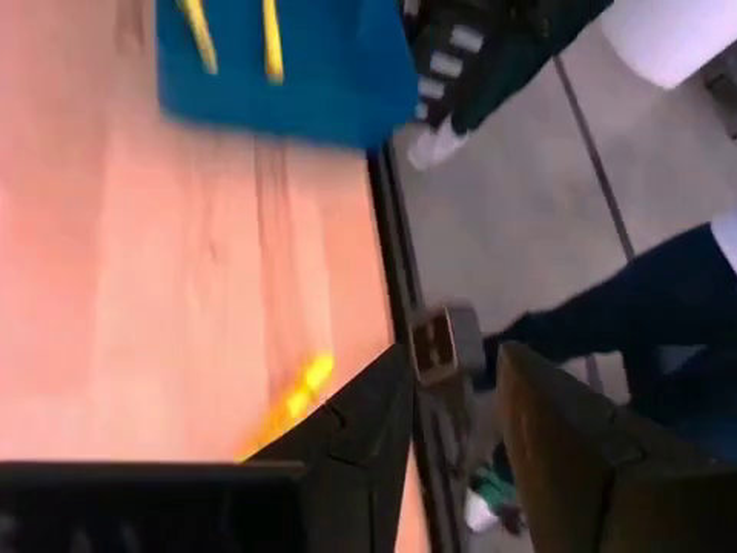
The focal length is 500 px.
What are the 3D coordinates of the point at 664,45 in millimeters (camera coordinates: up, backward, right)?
(1311, -2676, 1675)

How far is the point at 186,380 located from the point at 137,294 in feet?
0.19

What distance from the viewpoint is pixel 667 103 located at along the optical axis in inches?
112.16

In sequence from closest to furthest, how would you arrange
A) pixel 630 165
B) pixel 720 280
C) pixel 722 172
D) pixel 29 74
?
1. pixel 29 74
2. pixel 720 280
3. pixel 630 165
4. pixel 722 172

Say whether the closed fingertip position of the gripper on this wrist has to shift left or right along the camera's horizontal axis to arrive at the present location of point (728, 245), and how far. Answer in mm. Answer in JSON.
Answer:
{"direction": "right", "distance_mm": 520}

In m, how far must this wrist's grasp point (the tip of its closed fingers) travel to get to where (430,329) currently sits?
0.23

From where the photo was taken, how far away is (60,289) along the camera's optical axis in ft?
0.93

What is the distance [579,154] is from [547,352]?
1.39m

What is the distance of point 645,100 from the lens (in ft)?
8.94

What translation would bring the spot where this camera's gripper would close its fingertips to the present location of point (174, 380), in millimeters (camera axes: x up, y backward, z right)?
(-38, -180, -128)

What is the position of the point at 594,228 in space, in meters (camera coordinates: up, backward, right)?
(0.198, -1.964, 0.928)

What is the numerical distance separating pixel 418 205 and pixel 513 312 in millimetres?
457

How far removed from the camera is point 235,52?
1.346ft

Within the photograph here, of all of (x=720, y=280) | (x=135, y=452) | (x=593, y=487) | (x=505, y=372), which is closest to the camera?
(x=593, y=487)

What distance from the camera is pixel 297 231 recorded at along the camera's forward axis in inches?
14.45

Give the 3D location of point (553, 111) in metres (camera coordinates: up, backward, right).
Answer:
(0.752, -2.202, 0.844)

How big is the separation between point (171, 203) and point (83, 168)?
0.05 meters

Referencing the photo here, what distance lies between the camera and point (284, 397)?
303 millimetres

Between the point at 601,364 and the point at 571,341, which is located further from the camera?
the point at 601,364

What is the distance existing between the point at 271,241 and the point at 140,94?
137 millimetres

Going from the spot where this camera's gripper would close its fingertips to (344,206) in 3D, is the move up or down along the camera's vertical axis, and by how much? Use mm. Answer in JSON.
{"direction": "up", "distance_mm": 75}

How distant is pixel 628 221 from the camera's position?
2.09m

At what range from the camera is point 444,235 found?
1561 mm

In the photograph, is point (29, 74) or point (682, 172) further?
point (682, 172)

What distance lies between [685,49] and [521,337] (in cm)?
254.4

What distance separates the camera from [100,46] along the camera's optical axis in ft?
1.18

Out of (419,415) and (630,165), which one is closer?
(419,415)
